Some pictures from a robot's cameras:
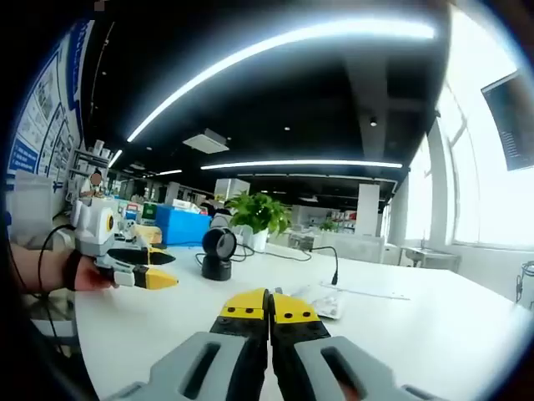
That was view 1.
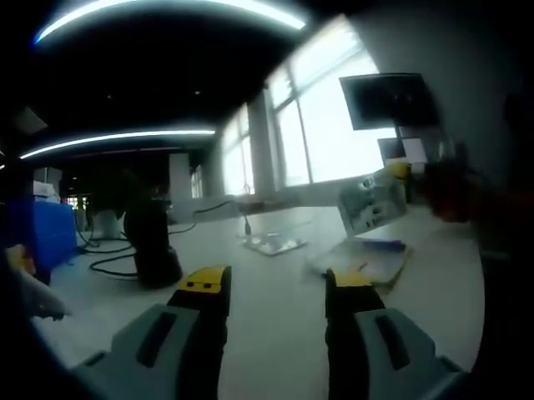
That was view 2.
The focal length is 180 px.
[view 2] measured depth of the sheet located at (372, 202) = 0.32 m
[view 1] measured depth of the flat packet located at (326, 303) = 0.34 m
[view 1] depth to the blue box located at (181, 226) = 0.65 m
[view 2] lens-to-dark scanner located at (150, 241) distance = 0.25 m
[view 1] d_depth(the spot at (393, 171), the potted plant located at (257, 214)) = 2.99 m
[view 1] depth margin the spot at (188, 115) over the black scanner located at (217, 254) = 2.58 m
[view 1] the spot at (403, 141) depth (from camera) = 2.66 m
